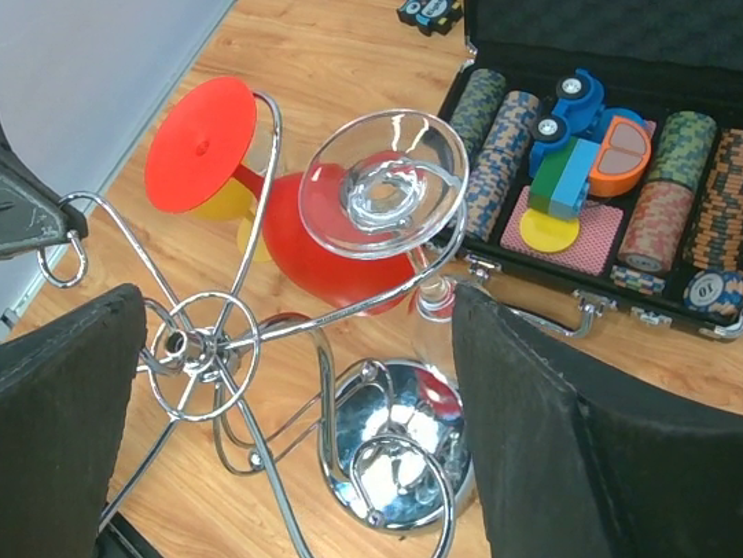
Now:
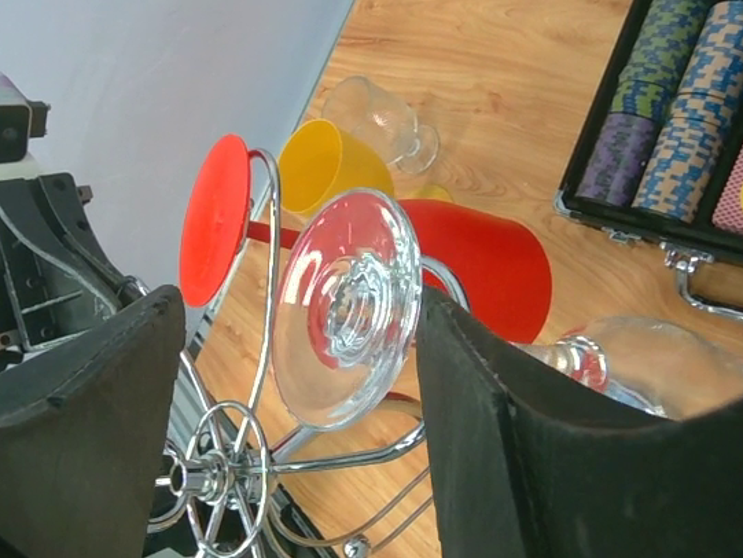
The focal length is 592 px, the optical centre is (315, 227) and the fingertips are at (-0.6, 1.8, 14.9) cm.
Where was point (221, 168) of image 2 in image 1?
[212, 100]
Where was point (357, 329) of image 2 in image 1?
[385, 206]
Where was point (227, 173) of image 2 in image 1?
[220, 105]
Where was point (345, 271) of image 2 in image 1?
[377, 164]
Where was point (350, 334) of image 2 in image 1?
[377, 209]
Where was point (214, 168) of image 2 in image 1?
[202, 99]
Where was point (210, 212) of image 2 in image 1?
[192, 136]
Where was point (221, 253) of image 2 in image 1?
[204, 177]
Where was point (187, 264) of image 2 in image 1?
[155, 186]
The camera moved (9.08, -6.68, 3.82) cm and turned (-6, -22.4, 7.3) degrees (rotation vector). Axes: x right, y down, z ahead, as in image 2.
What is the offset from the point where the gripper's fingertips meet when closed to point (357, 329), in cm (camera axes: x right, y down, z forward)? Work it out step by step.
Match in image 1: (385, 206)
Lens distortion: small
Without the rotation = (385, 206) rotated by (6, 22.4, -7.3) degrees = (639, 109)
Disparity in x = 639 - 357 = 282 px
Pixels from centre = 639 - 315 = 324 px
Depth = (focal length · move right - pixels from centre · move ahead) / disparity = (592 · 9.08 - 324 · 3.82) / 282 = (5375.36 - 1237.68) / 282 = 4137.68 / 282 = 14.7 cm
Right of the camera = (x - centre x) · depth / focal length = (357 - 315) · 14.7 / 592 = 1.0 cm
Down from the camera = (y - centre y) · depth / focal length = (329 - 227) · 14.7 / 592 = 2.5 cm
From the fingertips = (right, down, depth) - fingertips = (1.0, 2.5, 14.7) - (-0.6, 1.8, 14.9) = (1.6, 0.7, -0.2) cm
Between the fingers? yes
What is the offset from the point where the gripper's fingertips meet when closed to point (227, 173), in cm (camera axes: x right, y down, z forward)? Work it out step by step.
Match in image 1: (220, 105)
Lens distortion: small
Without the rotation = (220, 105) rotated by (6, 22.4, -7.3) degrees = (435, 35)
Disparity in x = 435 - 227 = 208 px
Pixels from centre = 435 - 315 = 120 px
Depth = (focal length · move right - pixels from centre · move ahead) / disparity = (592 · 9.08 - 120 · 3.82) / 208 = (5375.36 - 458.4) / 208 = 4916.96 / 208 = 23.6 cm
Right of the camera = (x - centre x) · depth / focal length = (227 - 315) · 23.6 / 592 = -3.5 cm
Down from the camera = (y - centre y) · depth / focal length = (173 - 227) · 23.6 / 592 = -2.2 cm
From the fingertips = (right, down, depth) - fingertips = (-3.5, -2.2, 23.6) - (-0.6, 1.8, 14.9) = (-2.9, -4.0, 8.7) cm
Between the fingers? no
